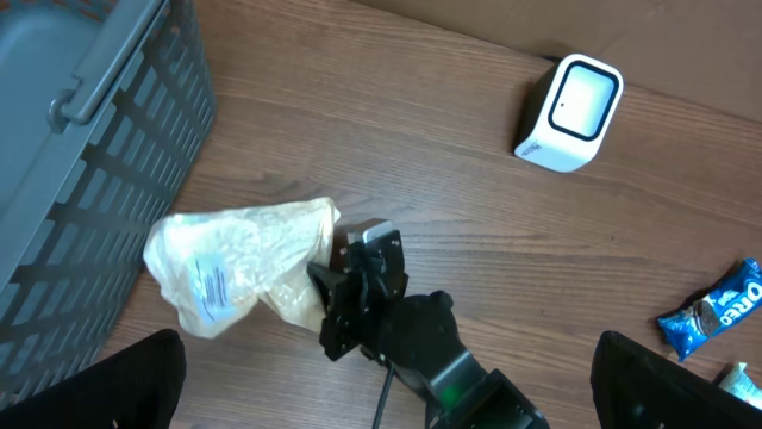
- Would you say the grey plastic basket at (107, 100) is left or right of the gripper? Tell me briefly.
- left
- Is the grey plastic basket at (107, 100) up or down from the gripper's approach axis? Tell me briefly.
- Move the gripper up.
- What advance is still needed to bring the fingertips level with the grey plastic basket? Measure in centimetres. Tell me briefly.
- Approximately 12.7 centimetres.
